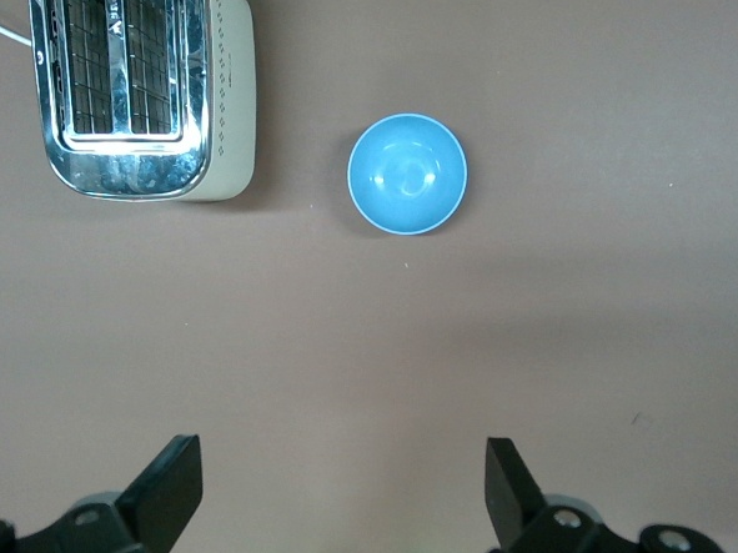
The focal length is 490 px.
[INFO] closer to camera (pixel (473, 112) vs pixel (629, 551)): Pixel (629, 551).
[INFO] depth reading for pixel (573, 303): 607 mm.
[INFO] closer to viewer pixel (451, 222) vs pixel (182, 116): Pixel (182, 116).
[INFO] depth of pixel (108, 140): 426 mm.
